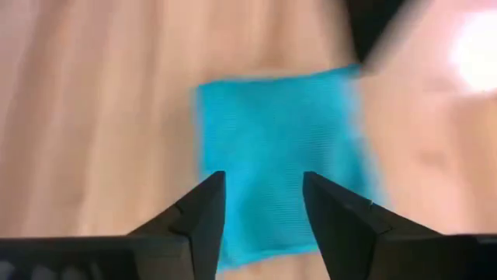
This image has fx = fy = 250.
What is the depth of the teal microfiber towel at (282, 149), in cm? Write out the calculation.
Actual size ~ 14.7 cm
Endpoints: (272, 79), (298, 252)
Size in the image = sqrt((298 - 272)**2 + (252 - 79)**2) = 175 px
Depth = focal length * actual size / size in the image = 250 * 14.7 / 175 = 21.0 cm
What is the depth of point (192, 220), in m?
0.065
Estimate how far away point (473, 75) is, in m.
0.247
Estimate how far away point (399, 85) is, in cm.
24.2
